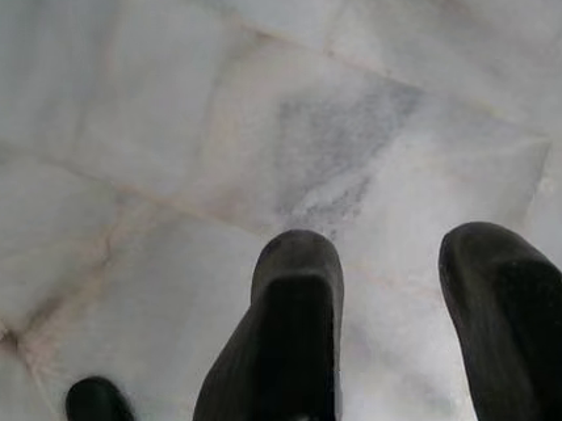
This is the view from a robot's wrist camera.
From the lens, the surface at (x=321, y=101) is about 693 mm away.
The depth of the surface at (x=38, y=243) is 680 mm.
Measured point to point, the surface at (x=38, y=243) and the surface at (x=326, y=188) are 364 mm apart.
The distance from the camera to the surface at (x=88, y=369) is 656 mm.
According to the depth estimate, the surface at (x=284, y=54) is 703 mm from the camera.
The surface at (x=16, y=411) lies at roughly 656 mm from the camera.
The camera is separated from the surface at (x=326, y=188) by 677 mm.
